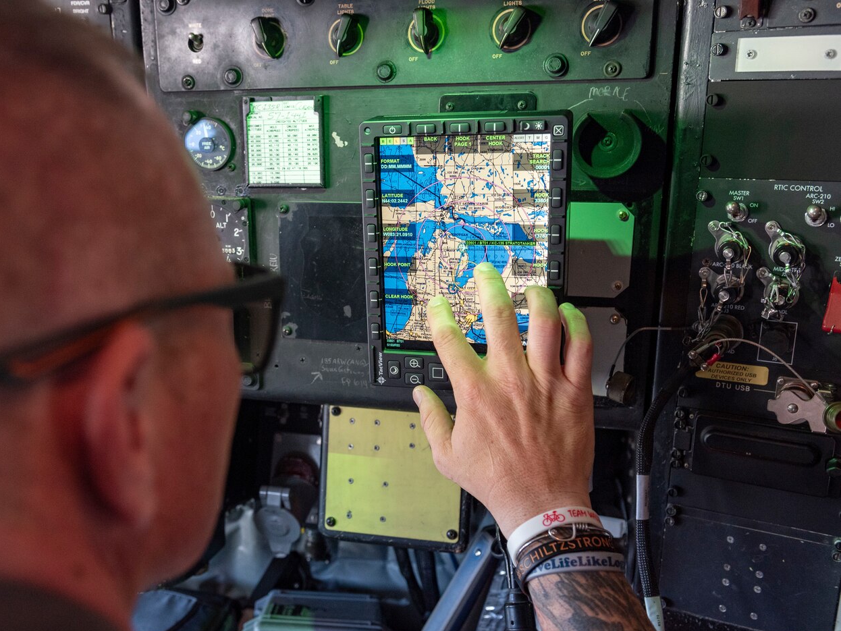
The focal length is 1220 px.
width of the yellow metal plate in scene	0.127 m
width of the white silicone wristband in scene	0.012 m
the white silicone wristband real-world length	0.061 m
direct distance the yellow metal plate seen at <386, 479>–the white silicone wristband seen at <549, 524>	0.350 m
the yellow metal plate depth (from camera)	1.157 m
